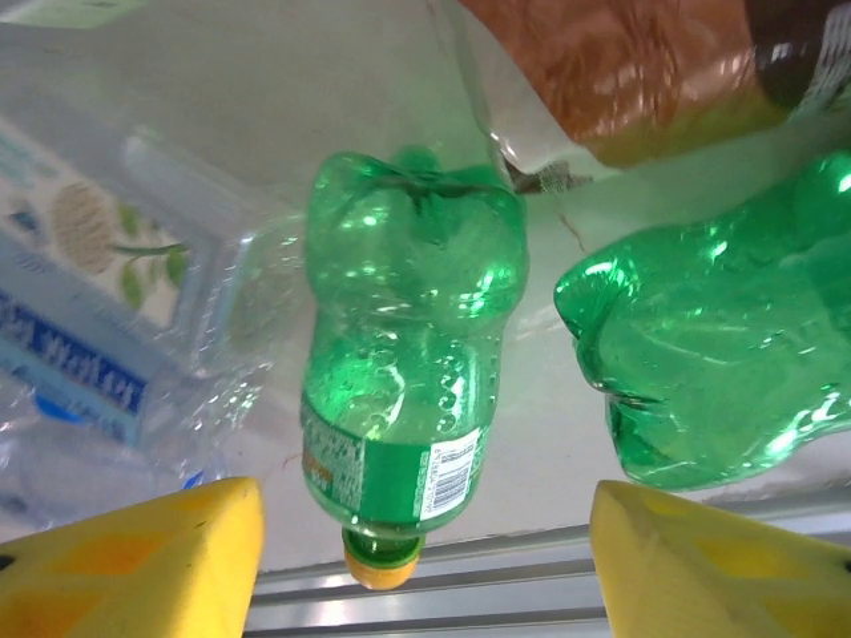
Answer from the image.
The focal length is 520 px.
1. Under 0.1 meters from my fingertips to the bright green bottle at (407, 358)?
Yes.
